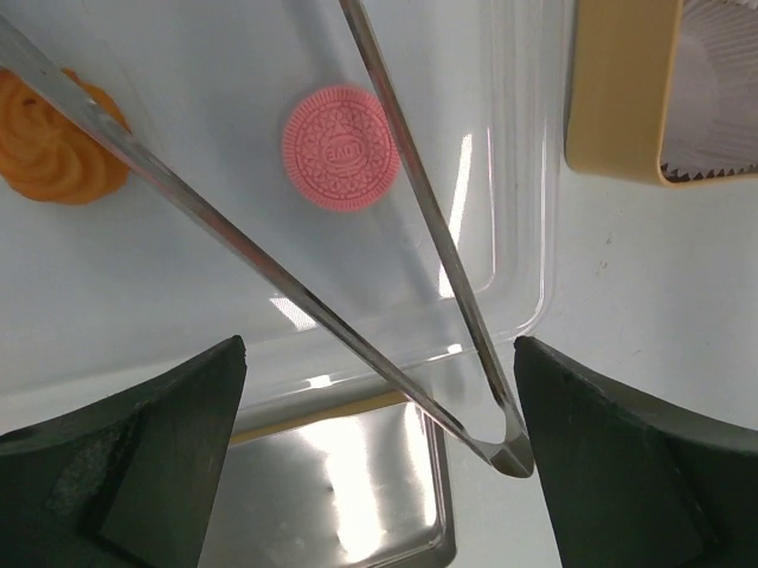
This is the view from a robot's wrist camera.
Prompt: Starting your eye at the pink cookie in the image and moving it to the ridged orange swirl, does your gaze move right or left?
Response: left

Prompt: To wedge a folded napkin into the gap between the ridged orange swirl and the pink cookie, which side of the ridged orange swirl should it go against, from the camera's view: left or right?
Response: right

